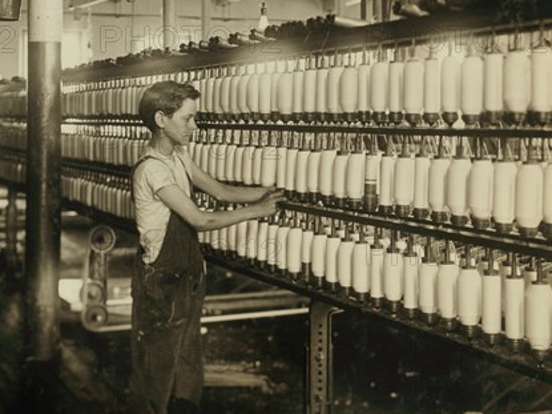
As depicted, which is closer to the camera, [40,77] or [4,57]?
[40,77]

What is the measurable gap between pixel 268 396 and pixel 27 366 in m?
1.76

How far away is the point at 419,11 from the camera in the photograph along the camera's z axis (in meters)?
3.55

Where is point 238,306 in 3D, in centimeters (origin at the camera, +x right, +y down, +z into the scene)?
(-30, 79, 682)

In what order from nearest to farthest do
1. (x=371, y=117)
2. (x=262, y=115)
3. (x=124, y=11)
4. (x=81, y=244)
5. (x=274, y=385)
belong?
(x=371, y=117)
(x=262, y=115)
(x=274, y=385)
(x=81, y=244)
(x=124, y=11)

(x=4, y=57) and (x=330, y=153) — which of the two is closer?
(x=330, y=153)

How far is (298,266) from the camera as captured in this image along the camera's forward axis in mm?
4393

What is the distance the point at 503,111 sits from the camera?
318 cm

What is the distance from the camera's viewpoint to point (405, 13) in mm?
3599

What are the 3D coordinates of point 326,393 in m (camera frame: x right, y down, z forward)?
(0.24, 0.89, 4.14)

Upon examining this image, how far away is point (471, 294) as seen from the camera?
10.9 feet

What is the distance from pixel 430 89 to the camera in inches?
136

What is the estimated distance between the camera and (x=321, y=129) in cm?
421

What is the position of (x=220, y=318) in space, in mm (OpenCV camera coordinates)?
(-427, 853, 6537)

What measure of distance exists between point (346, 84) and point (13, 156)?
22.6 feet

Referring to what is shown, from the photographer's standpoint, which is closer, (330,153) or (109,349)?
(330,153)

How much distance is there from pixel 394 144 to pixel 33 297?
3206mm

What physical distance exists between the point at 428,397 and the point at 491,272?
7.61ft

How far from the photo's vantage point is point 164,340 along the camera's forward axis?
402 centimetres

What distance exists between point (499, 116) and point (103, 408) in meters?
3.01

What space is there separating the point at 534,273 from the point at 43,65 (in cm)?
400

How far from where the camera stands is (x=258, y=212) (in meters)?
4.11

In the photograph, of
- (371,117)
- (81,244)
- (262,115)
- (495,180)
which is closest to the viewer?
(495,180)
